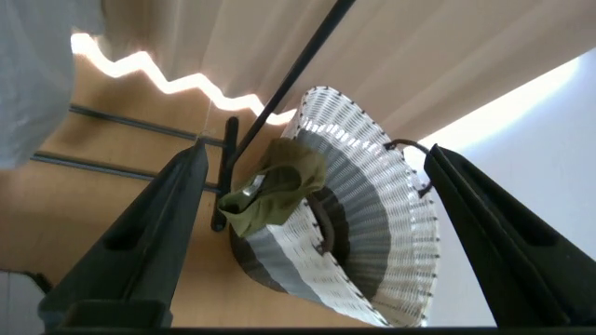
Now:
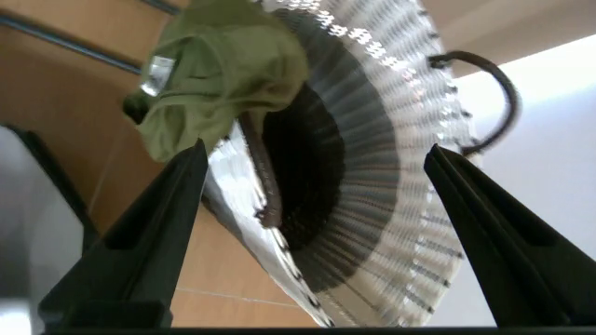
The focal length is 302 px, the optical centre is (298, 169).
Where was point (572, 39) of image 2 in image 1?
[469, 111]
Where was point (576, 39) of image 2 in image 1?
[472, 111]
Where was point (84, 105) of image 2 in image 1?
hidden
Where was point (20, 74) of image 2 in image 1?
[119, 201]
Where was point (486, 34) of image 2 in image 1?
[418, 116]
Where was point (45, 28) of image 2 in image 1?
[133, 167]
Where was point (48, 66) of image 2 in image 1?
[135, 192]
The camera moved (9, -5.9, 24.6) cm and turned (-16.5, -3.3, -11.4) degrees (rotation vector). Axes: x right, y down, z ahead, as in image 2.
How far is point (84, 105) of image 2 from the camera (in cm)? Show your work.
Match in image 1: hidden, so can't triangulate
Depth by eye ≈ 56.5 cm
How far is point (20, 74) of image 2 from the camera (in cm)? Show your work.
Match in image 1: (119, 201)
Lens distortion: too large to triangulate
Depth by eye ≈ 51.8 cm
